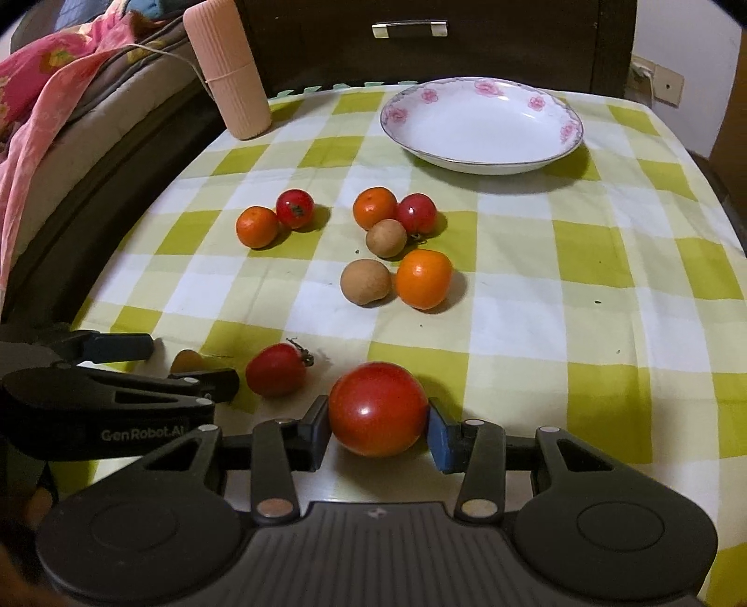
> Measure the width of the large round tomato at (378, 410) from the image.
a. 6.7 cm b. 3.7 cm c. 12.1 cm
b
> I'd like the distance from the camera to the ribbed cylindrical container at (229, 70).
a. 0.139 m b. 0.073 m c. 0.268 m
c
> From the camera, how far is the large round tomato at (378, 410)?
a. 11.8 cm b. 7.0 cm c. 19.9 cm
a
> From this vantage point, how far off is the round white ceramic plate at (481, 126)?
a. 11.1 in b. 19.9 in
a
